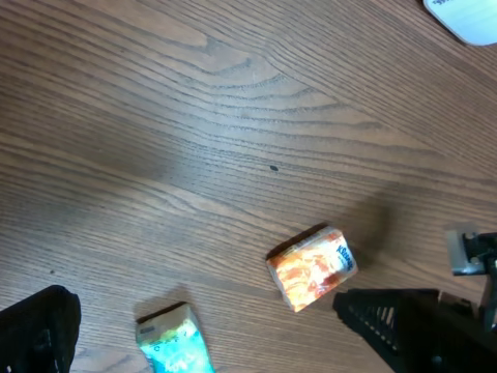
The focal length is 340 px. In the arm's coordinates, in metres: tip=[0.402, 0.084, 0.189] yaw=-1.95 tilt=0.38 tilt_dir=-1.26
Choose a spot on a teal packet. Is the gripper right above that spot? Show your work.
Teal packet: pixel (168, 336)
Spot straight below the gripper: (162, 179)
Gap right in the picture ≈ -0.003 m
Gap up in the picture ≈ -0.128 m
Picture right, in the arm's axes = (cos(yaw), sin(yaw)) = (cos(-1.95), sin(-1.95)) = (-0.370, -0.929)
Picture up, in the arm's axes = (-sin(yaw), cos(yaw)) = (0.929, -0.370)
Move = gap right × picture right + gap up × picture up = -0.003 × (-0.370, -0.929) + (-0.128) × (0.929, -0.370) = (-0.118, 0.050) m
Goal = tip + move = (0.402, 0.084) + (-0.118, 0.050) = (0.284, 0.134) m
Distance to move = √((-0.118)² + 0.050²) = 0.128 m
Lined up (within 0.02 m)? 0.128 ≥ 0.02, so no
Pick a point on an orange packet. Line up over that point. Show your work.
Orange packet: pixel (313, 265)
Spot straight below the gripper: (162, 179)
Gap right in the picture ≈ 0.132 m
Gap up in the picture ≈ -0.084 m
Picture right, in the arm's axes = (cos(yaw), sin(yaw)) = (cos(-1.95), sin(-1.95)) = (-0.370, -0.929)
Picture up, in the arm's axes = (-sin(yaw), cos(yaw)) = (0.929, -0.370)
Move = gap right × picture right + gap up × picture up = 0.132 × (-0.370, -0.929) + (-0.084) × (0.929, -0.370) = (-0.127, -0.092) m
Goal = tip + move = (0.402, 0.084) + (-0.127, -0.092) = (0.275, -0.008) m
Distance to move = √((-0.127)² + (-0.092)²) = 0.157 m
Lined up already (within 0.02 m)? 0.157 ≥ 0.02, so no
